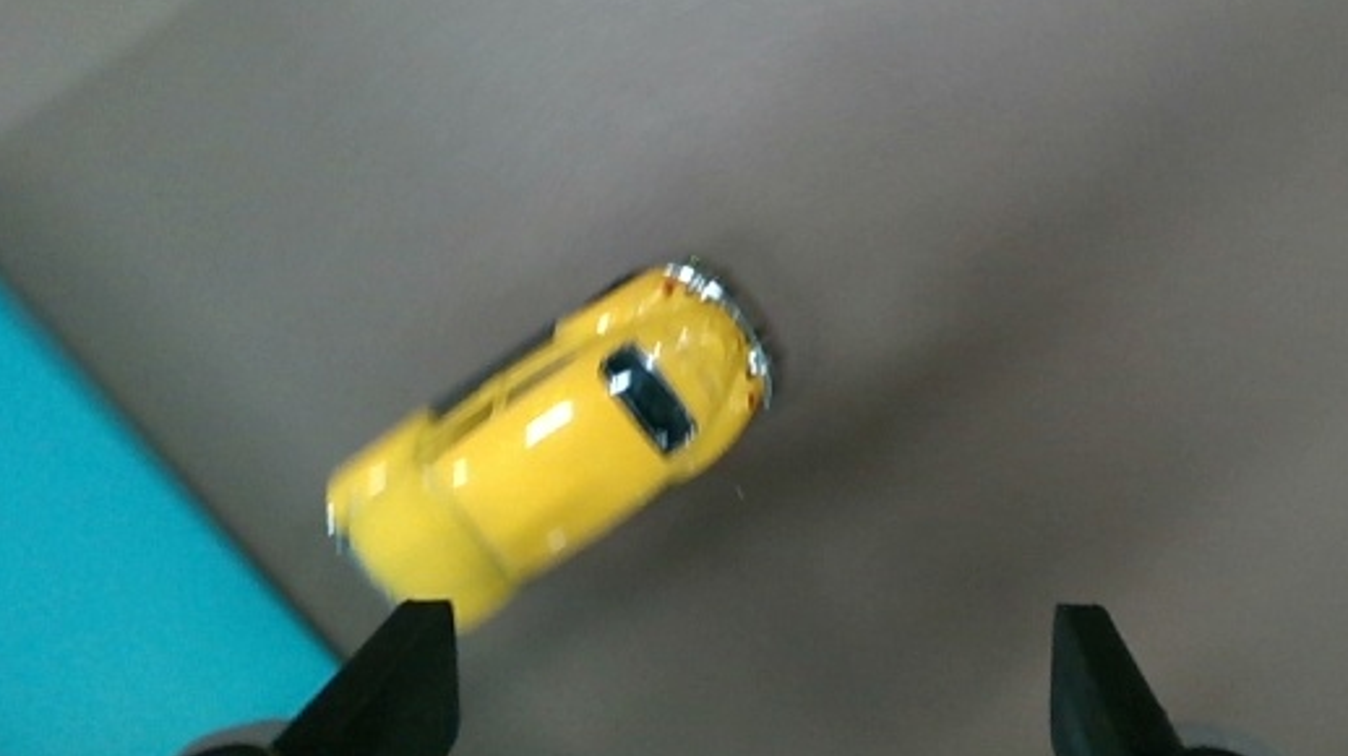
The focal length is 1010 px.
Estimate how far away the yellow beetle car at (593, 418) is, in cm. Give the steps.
Actual size ≈ 10.1 cm
Endpoints: (365, 572), (746, 315)
Apparent size = √((746 − 365)² + (572 − 315)²) = 460 px
Distance from the camera = focal length × actual size / apparent size = 1010 × 10.1 / 460 = 22.2 cm
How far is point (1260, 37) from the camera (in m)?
0.238
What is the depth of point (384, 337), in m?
0.244
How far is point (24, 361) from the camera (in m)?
0.236
